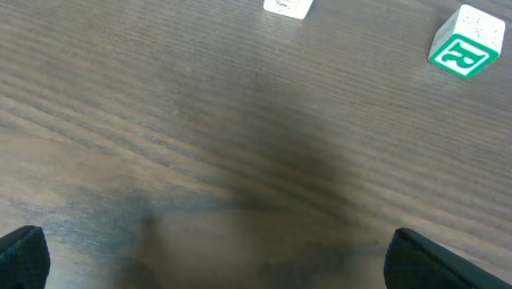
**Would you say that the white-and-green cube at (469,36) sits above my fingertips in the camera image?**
yes

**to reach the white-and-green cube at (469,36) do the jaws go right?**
yes

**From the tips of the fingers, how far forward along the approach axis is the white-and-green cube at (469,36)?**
6.1 in

